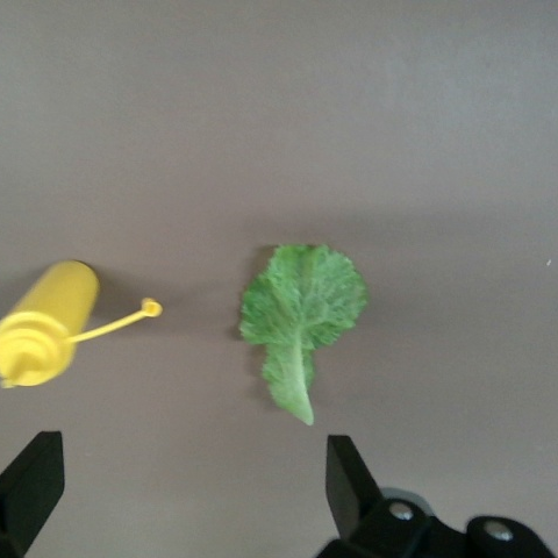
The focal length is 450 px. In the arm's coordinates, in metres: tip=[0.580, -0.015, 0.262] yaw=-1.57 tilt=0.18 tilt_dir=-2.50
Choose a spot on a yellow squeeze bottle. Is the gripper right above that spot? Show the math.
Yellow squeeze bottle: pixel (33, 342)
Where the gripper would land: (182, 273)
Gap right in the picture ≈ -0.091 m
Gap up in the picture ≈ -0.002 m
Picture right, in the arm's axes = (cos(yaw), sin(yaw)) = (cos(-1.57), sin(-1.57)) = (0.001, -1.000)
Picture up, in the arm's axes = (-sin(yaw), cos(yaw)) = (1.000, 0.001)
Move = gap right × picture right + gap up × picture up = -0.091 × (0.001, -1.000) + (-0.002) × (1.000, 0.001) = (-0.002, 0.091) m
Goal = tip + move = (0.580, -0.015) + (-0.002, 0.091) = (0.578, 0.076) m
Length of the move = √((-0.002)² + 0.091²) = 0.091 m
Lined up (within 0.02 m)? 0.091 ≥ 0.02, so no
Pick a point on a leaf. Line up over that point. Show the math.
Leaf: pixel (309, 295)
Where the gripper would land: (182, 273)
Gap right in the picture ≈ 0.116 m
Gap up in the picture ≈ -0.022 m
Picture right, in the arm's axes = (cos(yaw), sin(yaw)) = (cos(-1.57), sin(-1.57)) = (0.001, -1.000)
Picture up, in the arm's axes = (-sin(yaw), cos(yaw)) = (1.000, 0.001)
Move = gap right × picture right + gap up × picture up = 0.116 × (0.001, -1.000) + (-0.022) × (1.000, 0.001) = (-0.022, -0.116) m
Goal = tip + move = (0.580, -0.015) + (-0.022, -0.116) = (0.558, -0.131) m
Length of the move = √((-0.022)² + (-0.116)²) = 0.118 m
Lined up before the move (within 0.02 m)? 0.118 ≥ 0.02, so no
